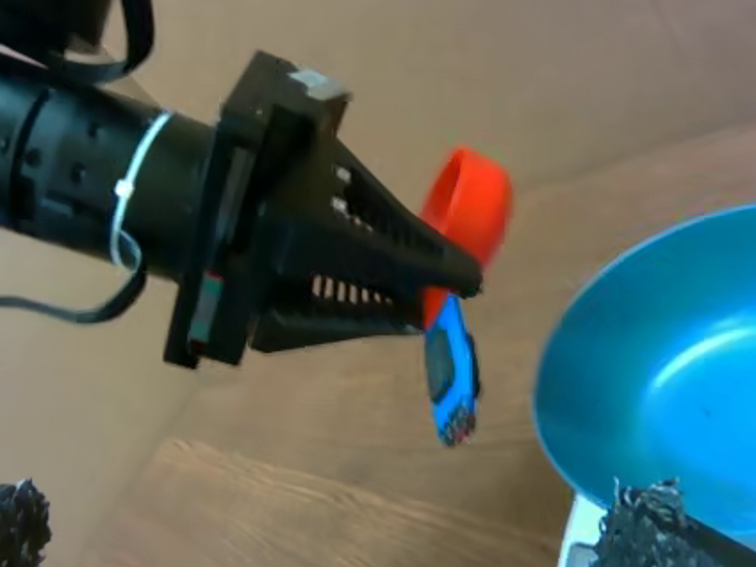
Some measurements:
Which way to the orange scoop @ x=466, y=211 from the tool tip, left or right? right
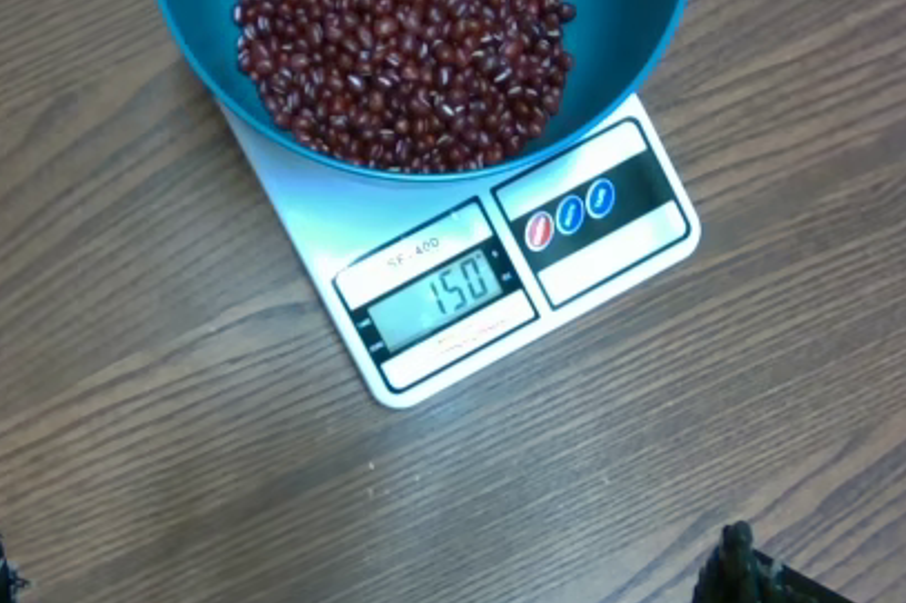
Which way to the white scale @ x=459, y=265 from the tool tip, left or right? right
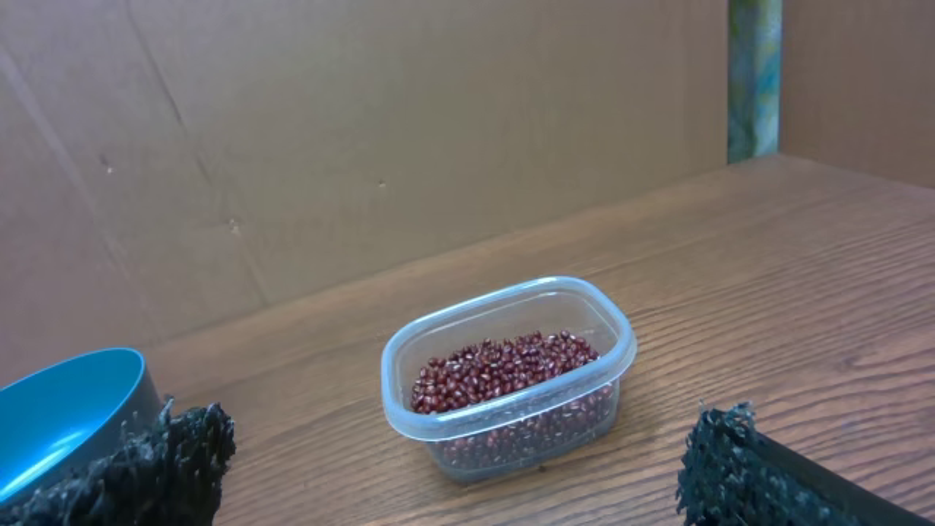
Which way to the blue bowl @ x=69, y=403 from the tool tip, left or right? left
